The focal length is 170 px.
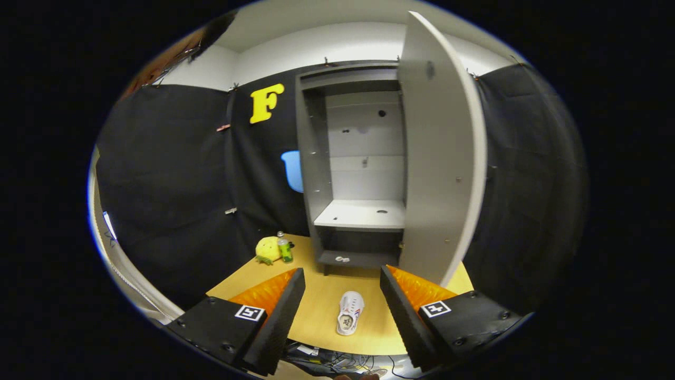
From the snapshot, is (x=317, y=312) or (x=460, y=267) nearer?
(x=317, y=312)

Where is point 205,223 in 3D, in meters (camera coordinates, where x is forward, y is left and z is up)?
(0.808, 0.834, -0.187)

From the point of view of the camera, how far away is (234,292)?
53.4 centimetres

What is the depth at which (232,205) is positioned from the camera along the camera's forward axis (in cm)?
100.9

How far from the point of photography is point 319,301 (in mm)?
539

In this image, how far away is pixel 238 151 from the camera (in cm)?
93.0

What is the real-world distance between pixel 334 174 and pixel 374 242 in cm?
40.4

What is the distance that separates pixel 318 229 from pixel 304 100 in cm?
52.0

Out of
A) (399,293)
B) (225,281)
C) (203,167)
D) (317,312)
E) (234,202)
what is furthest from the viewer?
(234,202)

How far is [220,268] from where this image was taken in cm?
86.1

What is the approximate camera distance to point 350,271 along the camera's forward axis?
0.713m

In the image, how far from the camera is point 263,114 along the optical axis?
2.828 ft

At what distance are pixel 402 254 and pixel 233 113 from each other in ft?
4.378

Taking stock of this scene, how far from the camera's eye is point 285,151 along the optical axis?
91.9 cm

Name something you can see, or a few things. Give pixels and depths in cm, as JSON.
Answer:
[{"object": "pale shelf", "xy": [364, 214], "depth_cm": 64.6}, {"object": "grey shoe cabinet", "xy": [352, 174], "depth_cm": 79.9}, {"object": "small green bottle", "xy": [285, 248], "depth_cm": 74.2}, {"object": "white shoe", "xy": [350, 312], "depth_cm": 42.0}, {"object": "wooden table", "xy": [321, 306], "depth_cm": 51.1}]

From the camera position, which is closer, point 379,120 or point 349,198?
point 379,120

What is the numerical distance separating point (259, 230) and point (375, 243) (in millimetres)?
793

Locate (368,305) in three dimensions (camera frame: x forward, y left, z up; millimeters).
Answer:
(501, -95, -450)
